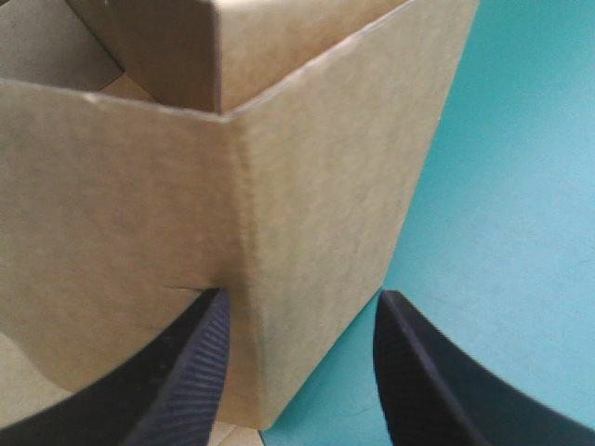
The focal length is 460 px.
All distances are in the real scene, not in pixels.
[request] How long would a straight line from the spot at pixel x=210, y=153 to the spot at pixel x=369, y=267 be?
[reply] 149 millimeters
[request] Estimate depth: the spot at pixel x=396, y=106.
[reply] 142 millimeters
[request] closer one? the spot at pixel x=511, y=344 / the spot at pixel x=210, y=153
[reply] the spot at pixel x=210, y=153
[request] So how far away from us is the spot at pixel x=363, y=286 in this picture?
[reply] 231 millimeters
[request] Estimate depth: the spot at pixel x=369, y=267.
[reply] 222 millimeters
